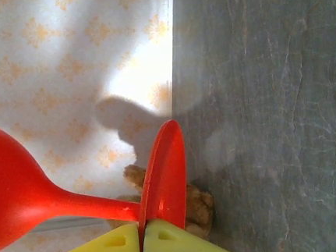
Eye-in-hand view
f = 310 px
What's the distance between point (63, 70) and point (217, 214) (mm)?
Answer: Taking depth into account, point (63, 70) and point (217, 214) are 416 mm apart.
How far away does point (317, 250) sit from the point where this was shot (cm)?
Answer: The depth of point (317, 250) is 28.0 cm.
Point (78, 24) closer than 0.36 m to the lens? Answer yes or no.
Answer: no
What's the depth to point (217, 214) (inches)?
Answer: Along the camera's viewing axis, point (217, 214) is 19.6 in out.
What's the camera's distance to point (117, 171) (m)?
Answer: Along the camera's viewing axis, point (117, 171) is 0.742 m out.
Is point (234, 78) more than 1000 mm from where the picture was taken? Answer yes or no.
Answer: no
